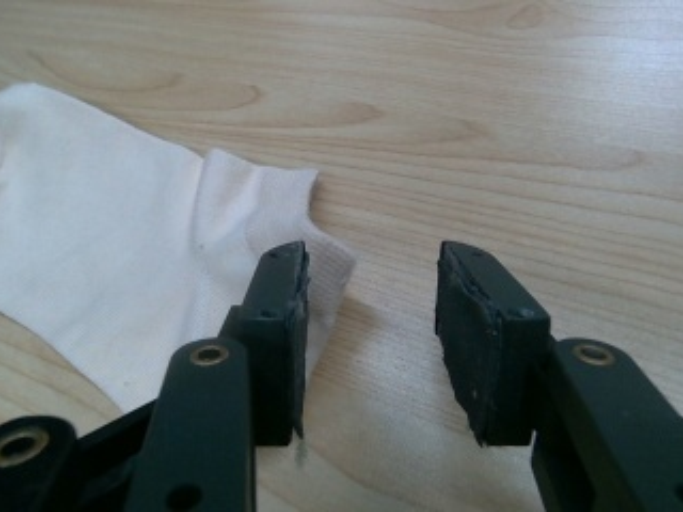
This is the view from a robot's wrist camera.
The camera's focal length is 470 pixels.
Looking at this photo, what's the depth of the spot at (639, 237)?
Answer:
12.7 centimetres
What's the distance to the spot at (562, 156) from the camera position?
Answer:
14.4 centimetres
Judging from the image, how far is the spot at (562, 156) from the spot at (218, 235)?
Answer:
11.3 centimetres
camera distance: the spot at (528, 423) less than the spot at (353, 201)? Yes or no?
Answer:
Yes
